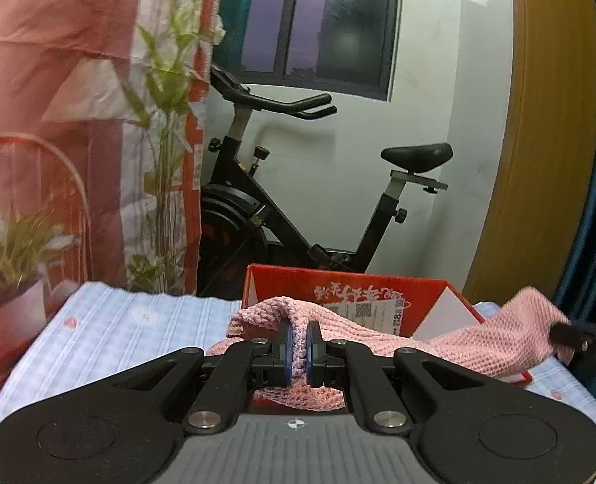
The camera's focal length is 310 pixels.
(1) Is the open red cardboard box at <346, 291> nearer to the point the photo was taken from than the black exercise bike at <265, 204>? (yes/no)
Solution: yes
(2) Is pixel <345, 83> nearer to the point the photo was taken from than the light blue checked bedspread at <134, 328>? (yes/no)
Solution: no
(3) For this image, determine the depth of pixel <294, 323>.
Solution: about 144 mm
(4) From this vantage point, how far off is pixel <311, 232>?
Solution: about 1409 mm
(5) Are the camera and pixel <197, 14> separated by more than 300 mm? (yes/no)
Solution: yes
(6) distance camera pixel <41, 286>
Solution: about 408 mm
